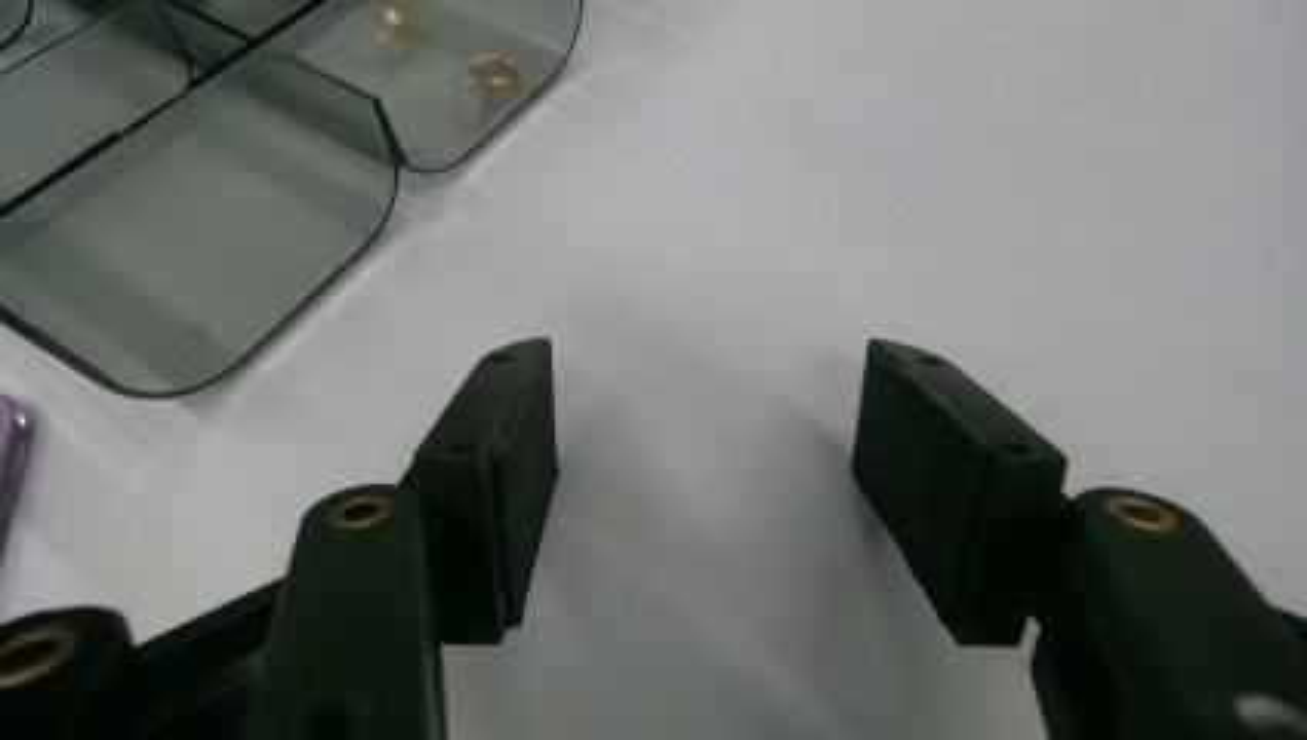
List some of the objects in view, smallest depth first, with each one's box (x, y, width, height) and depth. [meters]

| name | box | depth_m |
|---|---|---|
| clear plastic organizer tray | [0, 0, 583, 398] | 0.139 |
| gold ring | [462, 52, 62, 37] | 0.144 |

